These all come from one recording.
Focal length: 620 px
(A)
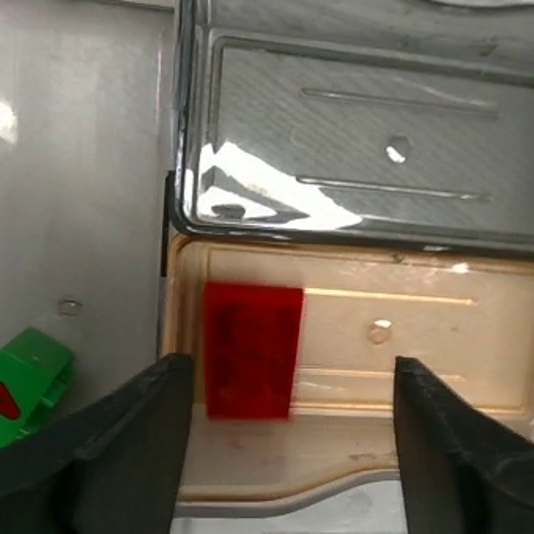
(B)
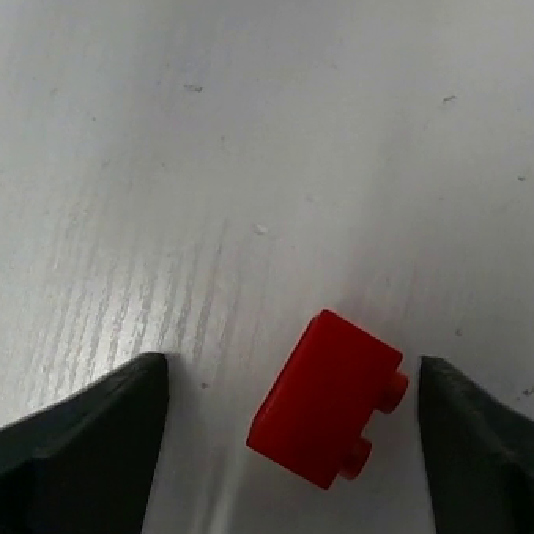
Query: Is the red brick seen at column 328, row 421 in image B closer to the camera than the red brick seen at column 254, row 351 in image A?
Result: yes
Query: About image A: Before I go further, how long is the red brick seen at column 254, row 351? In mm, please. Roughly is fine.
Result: 48 millimetres
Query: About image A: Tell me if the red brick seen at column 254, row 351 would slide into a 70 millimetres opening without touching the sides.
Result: yes
